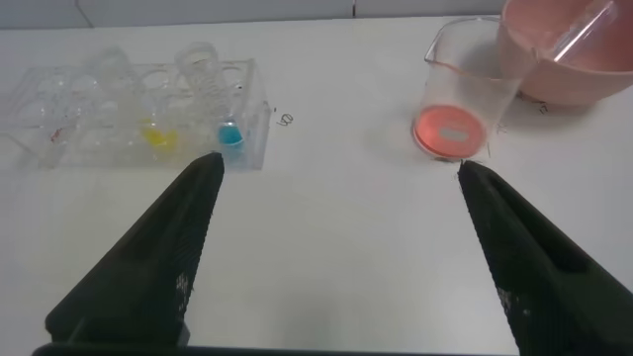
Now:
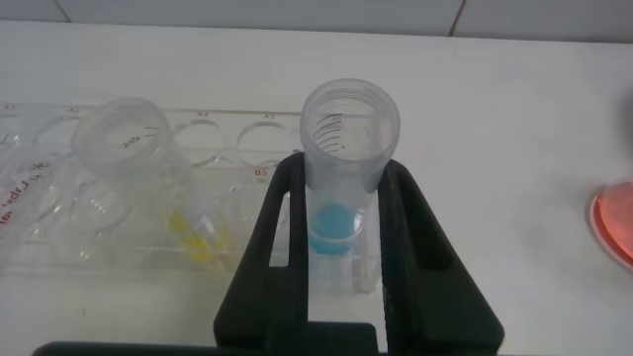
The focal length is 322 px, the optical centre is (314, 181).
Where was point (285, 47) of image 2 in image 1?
[234, 33]
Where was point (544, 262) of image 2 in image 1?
[374, 152]
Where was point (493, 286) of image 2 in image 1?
[337, 165]
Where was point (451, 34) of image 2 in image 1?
[354, 15]
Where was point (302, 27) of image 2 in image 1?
[247, 19]
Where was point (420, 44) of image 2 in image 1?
[330, 25]
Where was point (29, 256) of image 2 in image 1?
[70, 157]
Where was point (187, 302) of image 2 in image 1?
[155, 176]
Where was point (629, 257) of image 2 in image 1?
[427, 146]
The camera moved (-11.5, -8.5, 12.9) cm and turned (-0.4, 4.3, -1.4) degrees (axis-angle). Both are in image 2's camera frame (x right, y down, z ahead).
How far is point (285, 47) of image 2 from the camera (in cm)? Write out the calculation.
Match in image 1: (234, 33)
Lens distortion: small
With the camera's turn undone = (234, 33) rotated by (0.4, -4.3, 1.4) degrees = (211, 25)
Parallax in x = 211 - 285 = -74 px
Pixels from centre = 211 - 314 = -103 px
Depth = (focal length * move right - pixels from centre * move ahead) / parallax = (322 * (-11.5) - (-103) * 12.9) / (-74) = (-3703 - (-1328.7)) / (-74) = -2374.3 / (-74) = 32.1 cm
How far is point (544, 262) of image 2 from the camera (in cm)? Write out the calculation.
Match in image 1: (374, 152)
Lens distortion: small
With the camera's turn undone = (374, 152) rotated by (0.4, -4.3, 1.4) degrees = (350, 151)
Parallax in x = 350 - 544 = -194 px
Pixels from centre = 350 - 314 = 36 px
Depth = (focal length * move right - pixels from centre * move ahead) / parallax = (322 * (-11.5) - 36 * 12.9) / (-194) = (-3703 - 464.4) / (-194) = -4167.4 / (-194) = 21.5 cm
